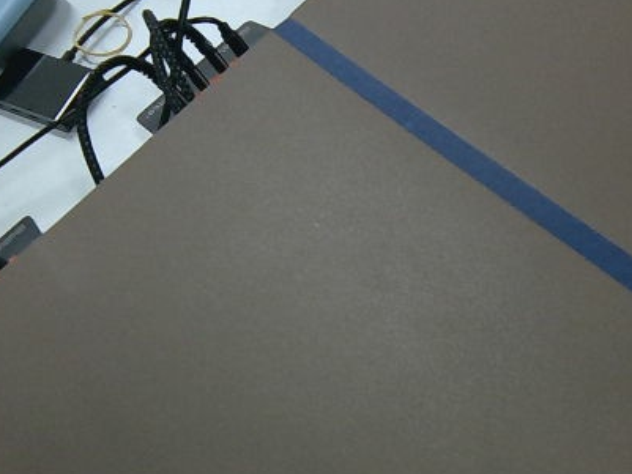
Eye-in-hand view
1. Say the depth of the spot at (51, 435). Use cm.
26.1 centimetres.
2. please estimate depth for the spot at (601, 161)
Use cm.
24.9 centimetres.
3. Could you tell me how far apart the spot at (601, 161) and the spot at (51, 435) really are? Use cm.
21.5 centimetres.
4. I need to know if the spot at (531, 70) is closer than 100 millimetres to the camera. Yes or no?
No.
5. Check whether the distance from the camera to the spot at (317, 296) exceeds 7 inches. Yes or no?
Yes.
